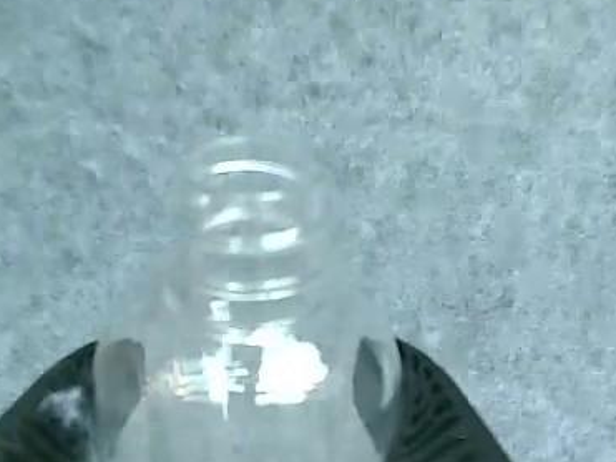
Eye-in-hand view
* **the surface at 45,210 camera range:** 0.20 m
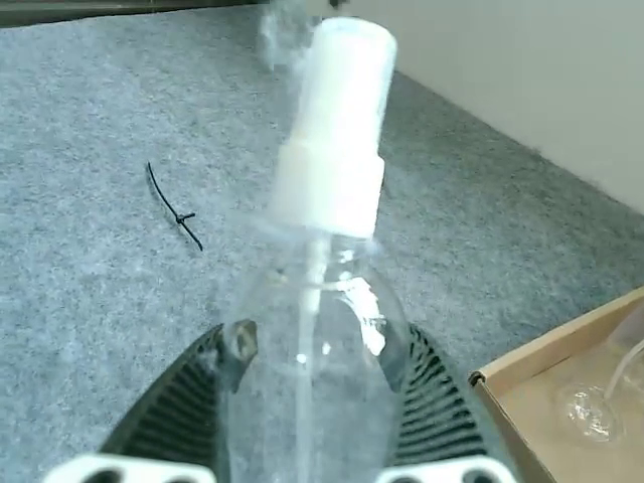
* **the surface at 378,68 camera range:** 0.08 m
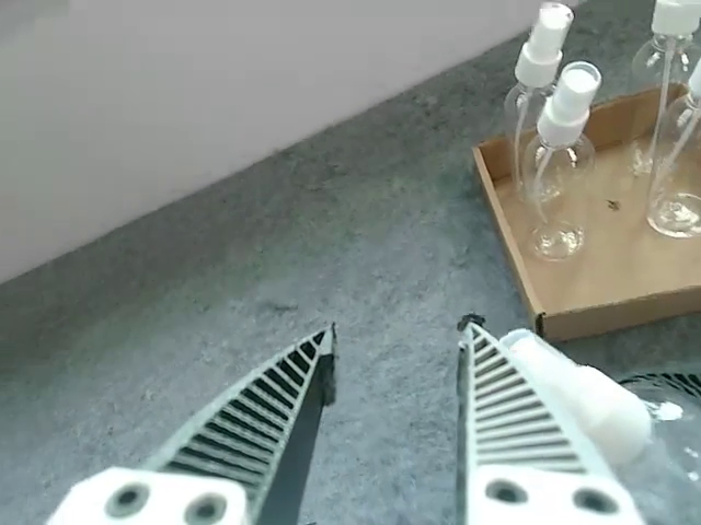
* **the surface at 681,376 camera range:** 0.16 m
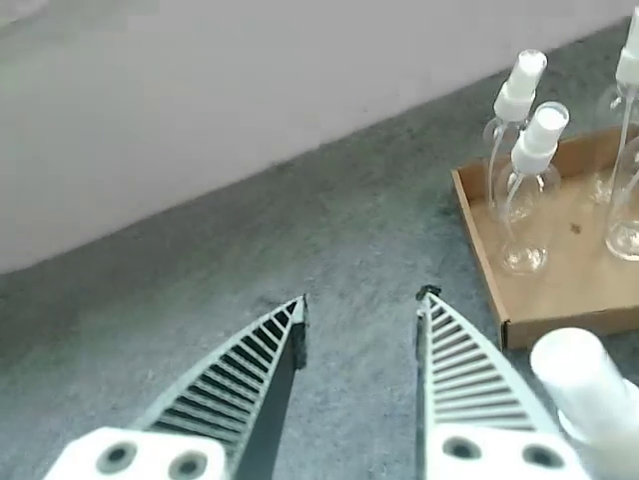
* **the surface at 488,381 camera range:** 0.09 m
